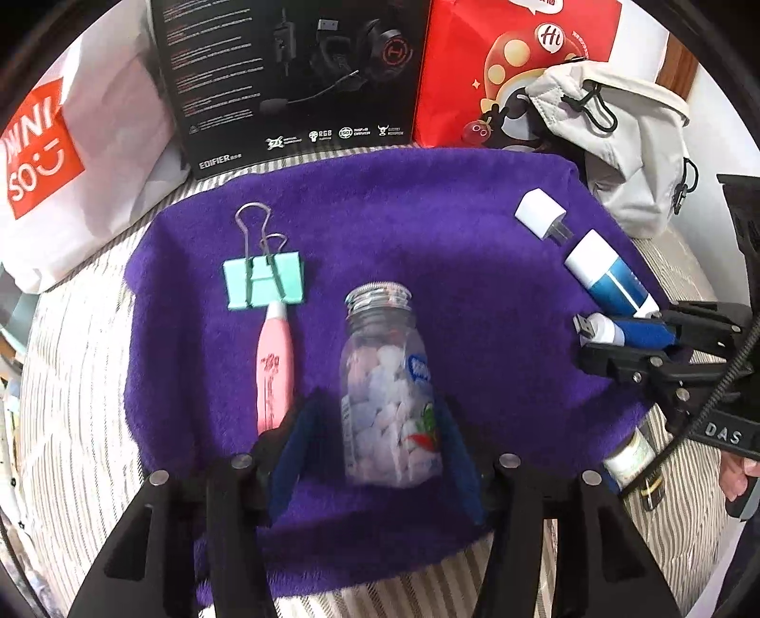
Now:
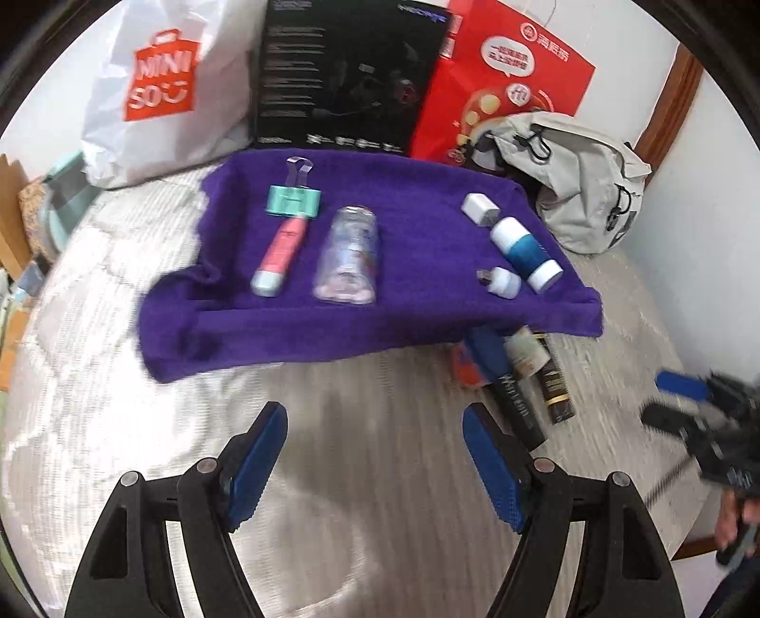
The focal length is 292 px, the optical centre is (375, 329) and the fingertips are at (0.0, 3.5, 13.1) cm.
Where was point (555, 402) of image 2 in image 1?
[650, 492]
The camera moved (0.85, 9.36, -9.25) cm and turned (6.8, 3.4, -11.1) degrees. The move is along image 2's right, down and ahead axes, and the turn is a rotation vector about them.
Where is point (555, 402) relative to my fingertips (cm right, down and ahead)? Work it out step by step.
In image 1: (650, 492)
Lens distortion: too large to triangulate
Estimated depth ~ 18.8 cm
Right of the camera ~ 13.8 cm
Down from the camera ~ 5.6 cm
From the fingertips = (right, down, depth) - fingertips = (13.8, 5.6, 18.8) - (0.0, 3.5, 13.1) = (13.8, 2.1, 5.7) cm
Would closing now pinch that exact spot? no
